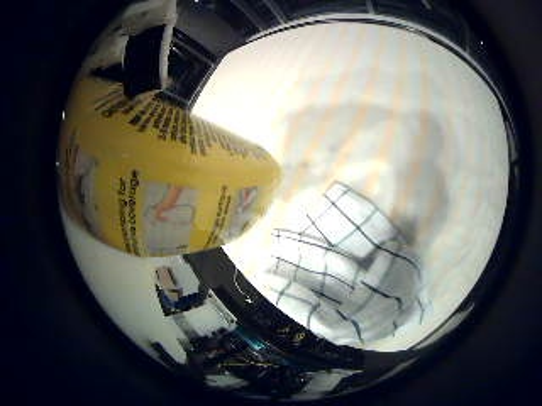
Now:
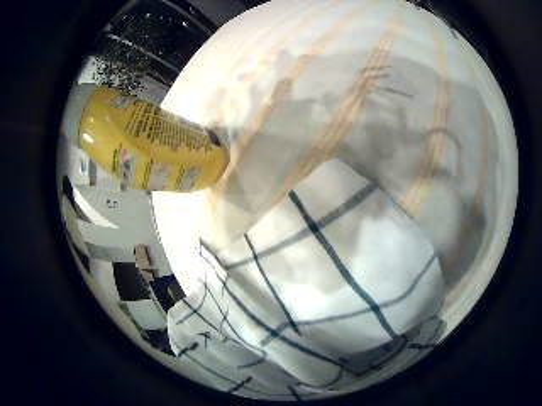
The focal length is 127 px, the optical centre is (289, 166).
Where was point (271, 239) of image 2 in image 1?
[320, 213]
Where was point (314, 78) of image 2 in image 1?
[326, 146]
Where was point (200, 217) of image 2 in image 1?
[276, 217]
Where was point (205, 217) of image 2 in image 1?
[280, 216]
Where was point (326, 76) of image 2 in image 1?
[331, 145]
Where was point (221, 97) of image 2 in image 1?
[272, 150]
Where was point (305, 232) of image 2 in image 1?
[332, 206]
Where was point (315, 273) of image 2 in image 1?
[337, 219]
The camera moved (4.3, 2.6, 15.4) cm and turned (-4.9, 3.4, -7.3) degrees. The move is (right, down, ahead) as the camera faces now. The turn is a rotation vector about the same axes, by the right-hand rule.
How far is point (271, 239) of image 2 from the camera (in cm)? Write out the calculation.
Same point in image 1: (320, 213)
Lens distortion: too large to triangulate
Depth ≈ 7.0 cm
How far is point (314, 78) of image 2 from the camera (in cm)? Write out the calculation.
Same point in image 1: (326, 146)
Lens distortion: too large to triangulate
Depth ≈ 9.9 cm
